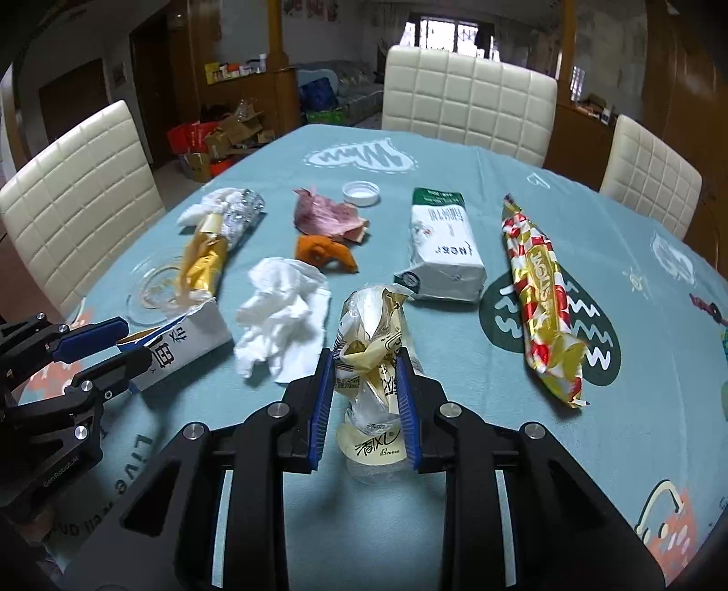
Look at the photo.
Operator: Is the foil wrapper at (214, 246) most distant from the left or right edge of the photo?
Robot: Right
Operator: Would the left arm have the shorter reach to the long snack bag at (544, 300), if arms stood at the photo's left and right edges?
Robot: No
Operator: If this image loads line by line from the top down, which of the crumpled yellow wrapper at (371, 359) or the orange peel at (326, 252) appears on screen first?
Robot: The orange peel
